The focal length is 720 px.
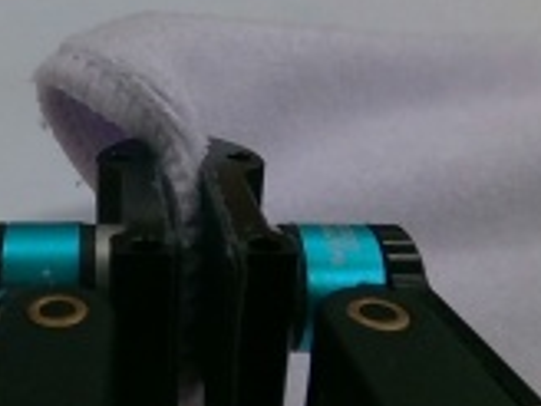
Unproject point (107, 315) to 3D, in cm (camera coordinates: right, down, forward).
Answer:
(-1.6, 1.1, 7.1)

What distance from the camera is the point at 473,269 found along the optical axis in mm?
247

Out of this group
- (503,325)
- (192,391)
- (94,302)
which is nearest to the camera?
(94,302)

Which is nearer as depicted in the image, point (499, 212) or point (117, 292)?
point (117, 292)

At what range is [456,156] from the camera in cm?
25.0

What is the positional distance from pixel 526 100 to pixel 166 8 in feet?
0.467

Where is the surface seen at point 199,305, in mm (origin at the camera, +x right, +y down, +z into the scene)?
(-9, 13, 93)

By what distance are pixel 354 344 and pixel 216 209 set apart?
2.7cm

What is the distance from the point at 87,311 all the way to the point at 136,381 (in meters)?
0.017

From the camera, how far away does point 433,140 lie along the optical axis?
24.8 centimetres

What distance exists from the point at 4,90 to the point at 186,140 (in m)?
0.148

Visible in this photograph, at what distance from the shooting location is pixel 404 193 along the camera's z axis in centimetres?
23.2

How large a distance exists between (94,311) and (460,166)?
19.5cm

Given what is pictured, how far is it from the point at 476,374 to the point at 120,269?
0.123ft

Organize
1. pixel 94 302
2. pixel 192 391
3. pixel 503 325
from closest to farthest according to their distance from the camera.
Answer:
1. pixel 94 302
2. pixel 192 391
3. pixel 503 325

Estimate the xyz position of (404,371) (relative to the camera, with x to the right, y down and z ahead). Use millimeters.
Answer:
(12, 15, 71)

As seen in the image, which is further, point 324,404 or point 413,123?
point 413,123

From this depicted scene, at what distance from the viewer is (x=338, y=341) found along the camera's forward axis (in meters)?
0.075

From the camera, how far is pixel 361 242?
0.316 ft

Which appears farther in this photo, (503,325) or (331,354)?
(503,325)

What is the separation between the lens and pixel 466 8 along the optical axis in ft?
1.346

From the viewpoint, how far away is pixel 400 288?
0.278 feet

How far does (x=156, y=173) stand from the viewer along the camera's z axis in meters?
0.104
